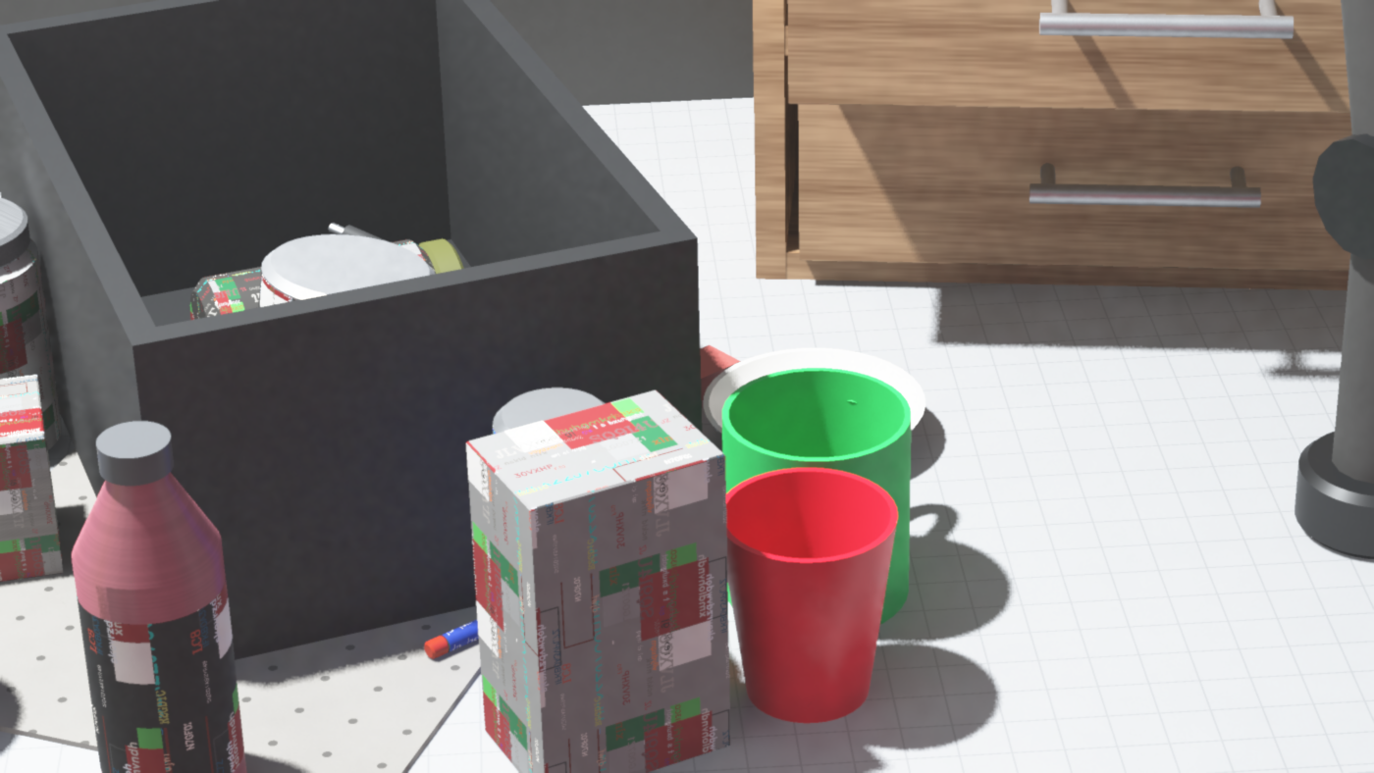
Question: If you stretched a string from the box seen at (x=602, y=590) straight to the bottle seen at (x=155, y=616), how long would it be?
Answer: About 0.18 m.

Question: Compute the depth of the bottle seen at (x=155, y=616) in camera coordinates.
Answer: Estimated at 1.29 m.

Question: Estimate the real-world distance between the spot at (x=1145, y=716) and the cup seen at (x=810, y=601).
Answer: That's roughly 0.16 m.

